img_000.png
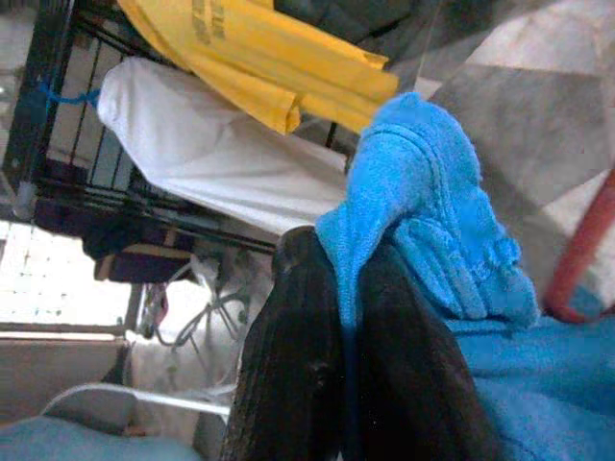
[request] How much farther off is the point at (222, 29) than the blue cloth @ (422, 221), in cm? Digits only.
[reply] 61.2
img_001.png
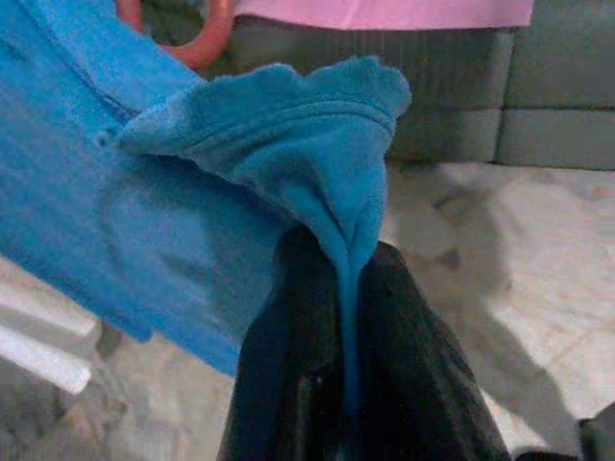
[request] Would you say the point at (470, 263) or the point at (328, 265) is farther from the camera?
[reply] point at (470, 263)
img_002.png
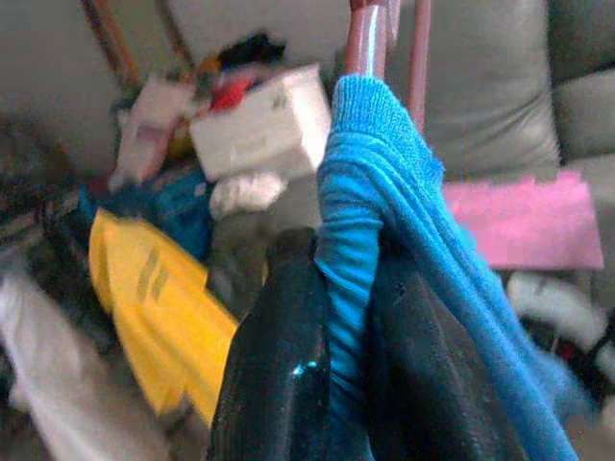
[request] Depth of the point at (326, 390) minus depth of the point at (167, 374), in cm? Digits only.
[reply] -64.9
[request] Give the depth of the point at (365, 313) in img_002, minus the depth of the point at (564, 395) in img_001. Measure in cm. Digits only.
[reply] -55.9
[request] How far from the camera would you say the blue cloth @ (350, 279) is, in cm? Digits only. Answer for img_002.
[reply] 7.4
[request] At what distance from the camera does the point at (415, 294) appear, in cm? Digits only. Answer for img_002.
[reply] 6.9
